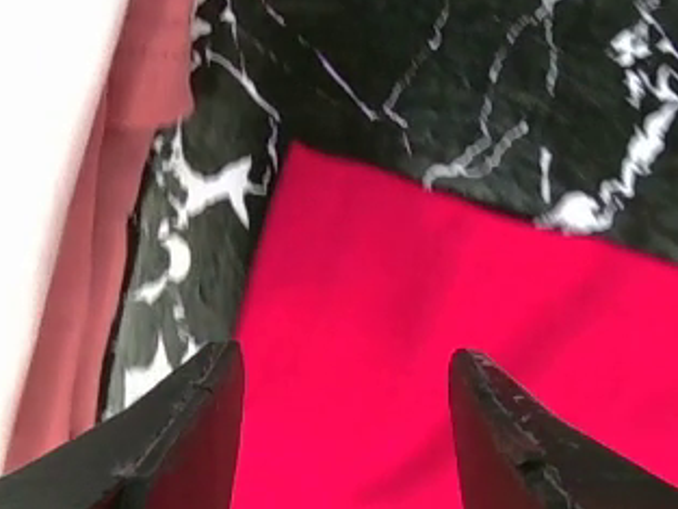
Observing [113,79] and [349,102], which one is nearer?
[113,79]

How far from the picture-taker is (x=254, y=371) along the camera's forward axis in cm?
19.9

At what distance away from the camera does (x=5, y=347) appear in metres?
0.151

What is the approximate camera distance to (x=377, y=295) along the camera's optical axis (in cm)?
19.7

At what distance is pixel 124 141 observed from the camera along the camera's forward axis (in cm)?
17.1

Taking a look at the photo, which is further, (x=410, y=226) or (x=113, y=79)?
(x=410, y=226)

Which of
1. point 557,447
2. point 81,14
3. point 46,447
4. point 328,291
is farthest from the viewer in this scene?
point 328,291

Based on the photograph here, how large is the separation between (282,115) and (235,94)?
0.011 meters

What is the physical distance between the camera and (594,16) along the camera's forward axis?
18.6 centimetres

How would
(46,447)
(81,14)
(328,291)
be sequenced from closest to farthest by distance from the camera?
(81,14)
(46,447)
(328,291)

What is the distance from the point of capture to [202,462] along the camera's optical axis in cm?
11.4

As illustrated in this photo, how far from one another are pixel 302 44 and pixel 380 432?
0.304 feet

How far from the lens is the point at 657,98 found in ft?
0.626

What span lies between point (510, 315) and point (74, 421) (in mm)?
102

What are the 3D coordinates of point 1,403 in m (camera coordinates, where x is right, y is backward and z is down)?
(-0.061, -0.154, 0.027)

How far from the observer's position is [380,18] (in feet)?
0.601

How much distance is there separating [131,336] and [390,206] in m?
0.067

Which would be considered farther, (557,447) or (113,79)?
(113,79)

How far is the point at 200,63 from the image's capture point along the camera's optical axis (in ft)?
0.601

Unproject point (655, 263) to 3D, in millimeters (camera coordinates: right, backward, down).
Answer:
(75, -199, 2)

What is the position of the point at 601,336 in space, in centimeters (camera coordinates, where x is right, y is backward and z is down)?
(6.3, -20.2, 2.0)
